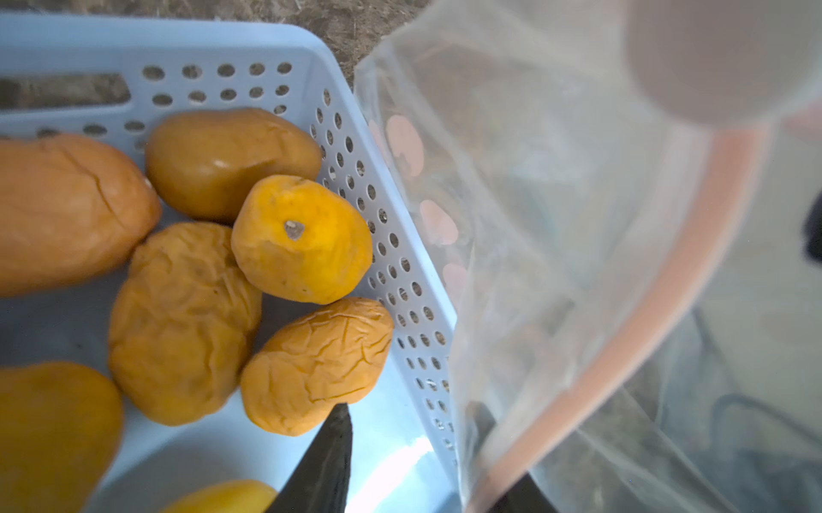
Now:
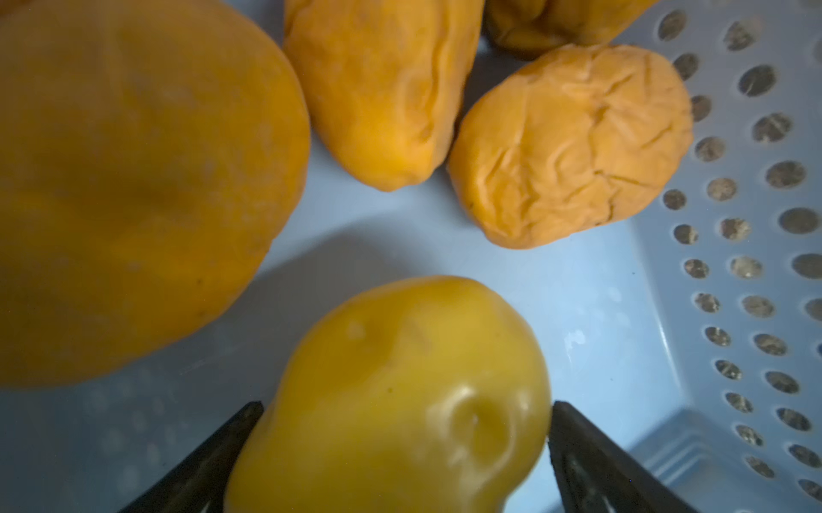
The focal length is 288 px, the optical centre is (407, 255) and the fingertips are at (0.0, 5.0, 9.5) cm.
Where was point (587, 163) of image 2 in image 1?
[306, 398]
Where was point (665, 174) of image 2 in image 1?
[370, 378]
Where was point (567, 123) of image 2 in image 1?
[291, 380]
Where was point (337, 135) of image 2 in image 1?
[144, 411]
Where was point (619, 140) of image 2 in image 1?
[326, 379]
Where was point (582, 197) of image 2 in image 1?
[312, 412]
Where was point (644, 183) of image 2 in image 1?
[354, 390]
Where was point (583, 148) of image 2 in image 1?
[302, 391]
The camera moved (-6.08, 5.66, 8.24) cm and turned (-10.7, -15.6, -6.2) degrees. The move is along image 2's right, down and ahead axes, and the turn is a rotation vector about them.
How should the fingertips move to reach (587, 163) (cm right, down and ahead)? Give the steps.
In image 1: (306, 398)
Lens distortion: small
Without the rotation = (306, 398) rotated by (10.7, 15.6, 6.2) degrees = (382, 324)
Disparity in x = 382 - 587 = -205 px
Pixels from centre = 382 - 407 = -25 px
Depth = (focal length * move right - pixels from centre * move ahead) / disparity = (288 * (-6.08) - (-25) * 8.24) / (-205) = (-1751.04 - (-206)) / (-205) = -1545.04 / (-205) = 7.5 cm
Right of the camera: about 4.7 cm
Down from the camera: about -2.2 cm
From the fingertips = (right, down, depth) - fingertips = (4.7, -2.2, 7.5) - (0.0, 5.0, 9.5) = (4.7, -7.2, -2.0) cm
Between the fingers? no
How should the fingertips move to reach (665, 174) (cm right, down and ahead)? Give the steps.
In image 1: (370, 378)
Lens distortion: small
Without the rotation = (370, 378) rotated by (10.7, 15.6, 6.2) degrees = (439, 318)
Disparity in x = 439 - 665 = -226 px
Pixels from centre = 439 - 407 = 32 px
Depth = (focal length * move right - pixels from centre * move ahead) / disparity = (288 * (-6.08) - 32 * 8.24) / (-226) = (-1751.04 - 263.68) / (-226) = -2014.72 / (-226) = 8.9 cm
Right of the camera: about 8.0 cm
Down from the camera: about -2.3 cm
From the fingertips = (right, down, depth) - fingertips = (8.0, -2.3, 8.9) - (0.0, 5.0, 9.5) = (8.0, -7.3, -0.6) cm
Between the fingers? no
